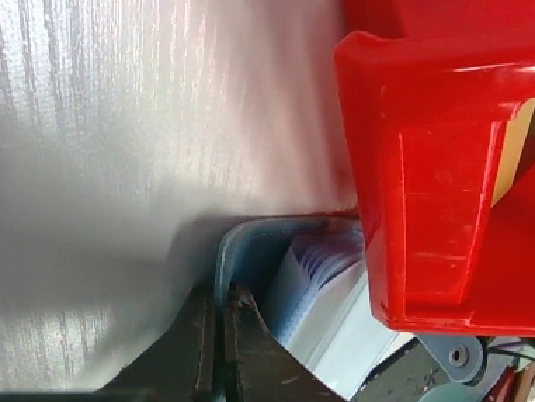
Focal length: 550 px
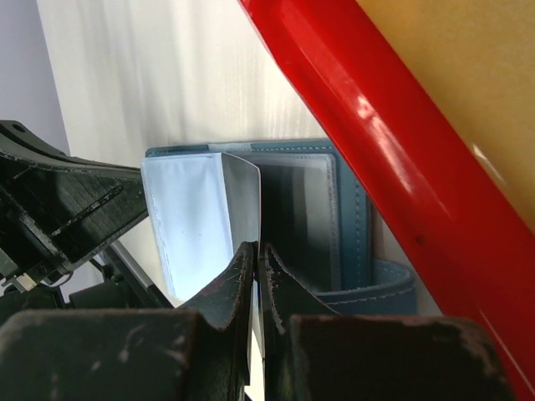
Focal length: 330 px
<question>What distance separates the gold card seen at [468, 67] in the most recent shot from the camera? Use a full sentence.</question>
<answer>Measured from the camera, the gold card seen at [468, 67] in the most recent shot is 7.7 centimeters away.</answer>
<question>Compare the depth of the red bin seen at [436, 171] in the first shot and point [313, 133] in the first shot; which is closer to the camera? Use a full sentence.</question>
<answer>Checking the red bin seen at [436, 171] in the first shot against point [313, 133] in the first shot, the one with less depth is the red bin seen at [436, 171] in the first shot.</answer>
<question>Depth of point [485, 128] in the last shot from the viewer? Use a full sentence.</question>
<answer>From the look of it, point [485, 128] in the last shot is 7.6 centimeters from the camera.</answer>
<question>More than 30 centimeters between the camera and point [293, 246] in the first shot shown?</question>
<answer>No</answer>
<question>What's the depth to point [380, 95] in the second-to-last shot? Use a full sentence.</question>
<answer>Looking through the camera, point [380, 95] in the second-to-last shot is about 9.6 centimeters away.</answer>
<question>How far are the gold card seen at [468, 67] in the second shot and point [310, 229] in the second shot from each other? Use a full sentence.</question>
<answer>From the gold card seen at [468, 67] in the second shot to point [310, 229] in the second shot it is 7.5 centimeters.</answer>
